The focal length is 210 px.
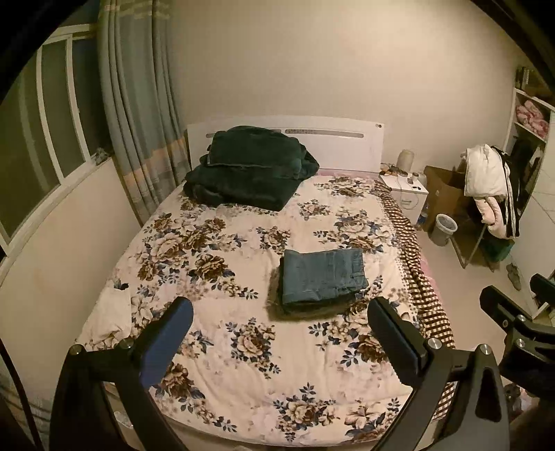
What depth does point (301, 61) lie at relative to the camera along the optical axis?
126.4cm

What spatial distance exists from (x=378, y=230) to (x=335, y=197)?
1.330 feet

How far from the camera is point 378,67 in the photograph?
1192 millimetres

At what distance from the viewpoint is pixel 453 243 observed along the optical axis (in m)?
1.665

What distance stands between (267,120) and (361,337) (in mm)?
1694

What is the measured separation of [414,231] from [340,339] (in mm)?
851

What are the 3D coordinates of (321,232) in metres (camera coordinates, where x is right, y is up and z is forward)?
(0.237, 0.008, 1.153)

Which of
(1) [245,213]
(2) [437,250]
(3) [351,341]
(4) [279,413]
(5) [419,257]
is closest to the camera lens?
(4) [279,413]

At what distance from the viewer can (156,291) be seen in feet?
2.799

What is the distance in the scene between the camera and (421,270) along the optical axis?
0.895 m

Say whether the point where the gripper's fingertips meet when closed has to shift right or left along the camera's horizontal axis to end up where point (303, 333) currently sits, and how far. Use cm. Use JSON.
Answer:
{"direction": "right", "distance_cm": 9.1}

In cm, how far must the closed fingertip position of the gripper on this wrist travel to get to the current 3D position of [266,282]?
79.3

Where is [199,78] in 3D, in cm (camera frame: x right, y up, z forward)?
(-68.8, 135.3, 137.5)

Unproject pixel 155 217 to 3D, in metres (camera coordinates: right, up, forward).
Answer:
(-0.843, 0.116, 1.270)

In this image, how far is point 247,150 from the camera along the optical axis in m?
1.406

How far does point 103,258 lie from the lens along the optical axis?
1044 millimetres

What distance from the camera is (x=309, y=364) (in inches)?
24.94

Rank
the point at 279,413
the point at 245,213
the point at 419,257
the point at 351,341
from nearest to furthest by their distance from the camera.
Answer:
the point at 279,413
the point at 351,341
the point at 419,257
the point at 245,213

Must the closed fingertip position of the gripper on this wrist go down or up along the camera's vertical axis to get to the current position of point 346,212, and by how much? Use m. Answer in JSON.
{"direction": "up", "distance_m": 0.175}

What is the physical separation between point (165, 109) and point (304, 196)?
1.381 m

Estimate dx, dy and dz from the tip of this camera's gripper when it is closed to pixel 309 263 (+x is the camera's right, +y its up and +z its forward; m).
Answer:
(0.112, -0.074, 0.638)

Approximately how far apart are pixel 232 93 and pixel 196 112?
0.389 metres

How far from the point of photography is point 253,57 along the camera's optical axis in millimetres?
1261

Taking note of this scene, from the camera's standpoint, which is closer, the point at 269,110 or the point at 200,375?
the point at 200,375

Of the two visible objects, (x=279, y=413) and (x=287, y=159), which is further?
(x=287, y=159)

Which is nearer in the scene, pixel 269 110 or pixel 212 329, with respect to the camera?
pixel 212 329

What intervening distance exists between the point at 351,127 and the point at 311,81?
526 mm
